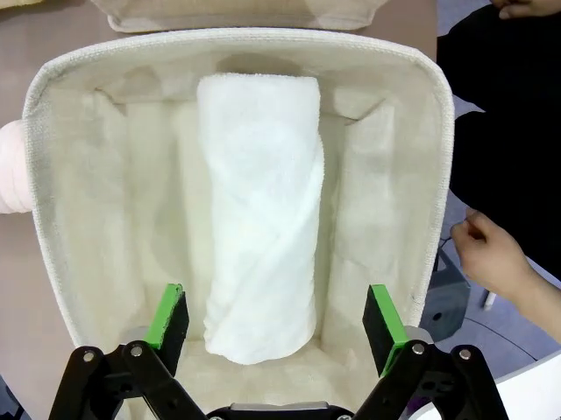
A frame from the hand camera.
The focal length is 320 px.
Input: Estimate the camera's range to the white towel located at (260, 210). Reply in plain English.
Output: The white towel located at (260, 210) is at a depth of 0.186m.
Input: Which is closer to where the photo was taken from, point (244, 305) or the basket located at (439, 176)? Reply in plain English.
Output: Between the basket located at (439, 176) and point (244, 305), the nearer to the camera turns out to be the basket located at (439, 176).
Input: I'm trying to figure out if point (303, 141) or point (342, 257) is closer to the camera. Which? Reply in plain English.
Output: Between point (303, 141) and point (342, 257), the lens is nearest to point (303, 141).
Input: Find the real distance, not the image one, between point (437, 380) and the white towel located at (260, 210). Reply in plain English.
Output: The distance of point (437, 380) from the white towel located at (260, 210) is about 0.132m.
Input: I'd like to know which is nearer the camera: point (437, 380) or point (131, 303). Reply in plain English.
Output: Of the two, point (437, 380) and point (131, 303), the one nearest the camera is point (437, 380).
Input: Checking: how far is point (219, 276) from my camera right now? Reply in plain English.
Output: From the lens, point (219, 276) is about 0.217m away.
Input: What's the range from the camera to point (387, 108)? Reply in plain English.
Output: In this image, the depth of point (387, 108) is roughly 0.214m.
